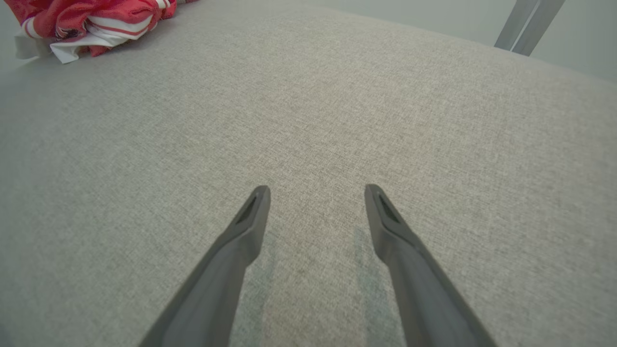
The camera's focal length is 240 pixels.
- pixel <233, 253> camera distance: 7.2 cm
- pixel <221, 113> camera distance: 19.0 cm
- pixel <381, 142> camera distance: 16.2 cm
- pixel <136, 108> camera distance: 20.3 cm
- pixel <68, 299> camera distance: 12.6 cm
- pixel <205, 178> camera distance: 15.5 cm
